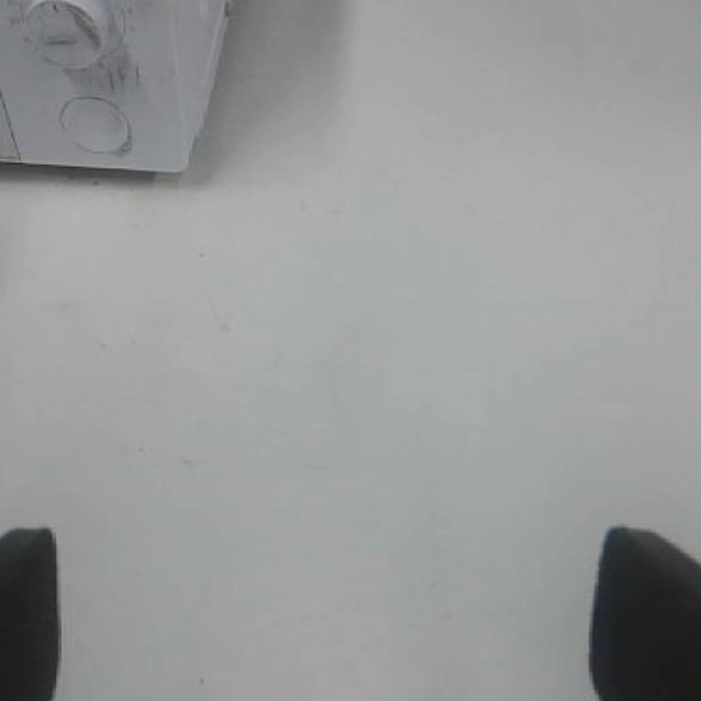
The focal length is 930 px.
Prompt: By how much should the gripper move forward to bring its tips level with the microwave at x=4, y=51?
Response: The forward offset of the microwave at x=4, y=51 from the gripper's fingertips along the gripper's pointing direction is 38.9cm.

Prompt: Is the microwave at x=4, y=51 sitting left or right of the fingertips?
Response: Aligning the TCP with the microwave at x=4, y=51 requires a shift to the left.

